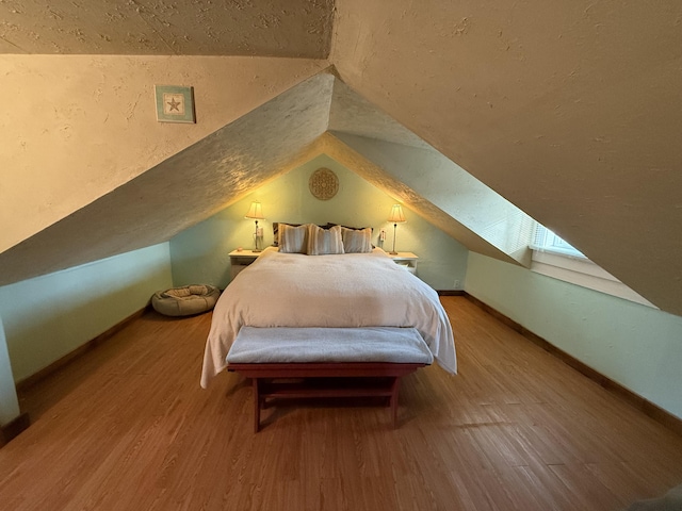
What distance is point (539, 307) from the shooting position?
264 cm

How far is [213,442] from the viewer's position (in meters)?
1.49

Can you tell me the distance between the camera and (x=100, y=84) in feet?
3.77

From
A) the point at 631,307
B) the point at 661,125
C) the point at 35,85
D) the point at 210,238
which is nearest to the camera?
the point at 661,125

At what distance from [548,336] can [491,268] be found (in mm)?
1072

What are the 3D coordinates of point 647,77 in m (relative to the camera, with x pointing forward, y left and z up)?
(0.49, -0.54, 0.31)

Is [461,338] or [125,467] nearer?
[125,467]

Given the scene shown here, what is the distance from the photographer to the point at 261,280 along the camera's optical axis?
82.0 inches

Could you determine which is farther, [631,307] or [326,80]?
[631,307]

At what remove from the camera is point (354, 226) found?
3934 mm

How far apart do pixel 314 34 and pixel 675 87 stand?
1025 millimetres

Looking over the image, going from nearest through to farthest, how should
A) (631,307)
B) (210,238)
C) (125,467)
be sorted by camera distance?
(125,467) → (631,307) → (210,238)

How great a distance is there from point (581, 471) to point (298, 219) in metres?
3.40

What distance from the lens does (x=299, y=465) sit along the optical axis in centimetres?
137

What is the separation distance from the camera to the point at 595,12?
0.45 meters

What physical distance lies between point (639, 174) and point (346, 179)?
129 inches

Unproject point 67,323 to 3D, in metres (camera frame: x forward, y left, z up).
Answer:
(2.15, 2.08, -0.51)

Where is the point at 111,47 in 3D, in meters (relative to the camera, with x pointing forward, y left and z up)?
(1.08, 0.88, 0.80)

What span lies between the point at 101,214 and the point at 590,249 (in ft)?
7.69

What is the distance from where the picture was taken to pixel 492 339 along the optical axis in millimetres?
2750

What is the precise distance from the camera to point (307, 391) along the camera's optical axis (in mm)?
1631

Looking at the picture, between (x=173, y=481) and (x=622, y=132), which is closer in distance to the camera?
(x=622, y=132)

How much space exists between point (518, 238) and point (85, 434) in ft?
11.8
